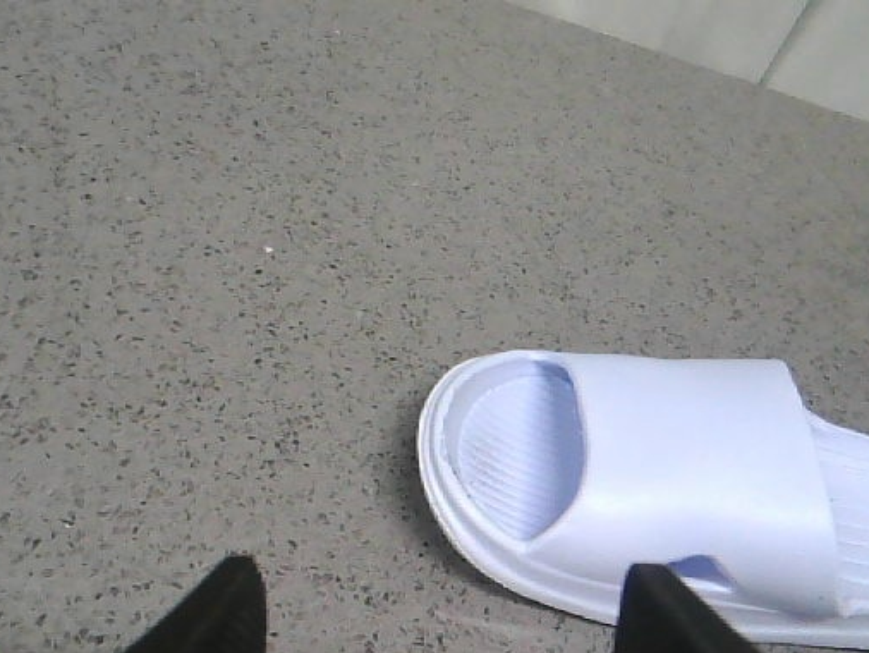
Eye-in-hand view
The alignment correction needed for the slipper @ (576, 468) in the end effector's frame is 0.04 m right and 0.05 m down.
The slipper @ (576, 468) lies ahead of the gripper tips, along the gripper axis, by 0.15 m.
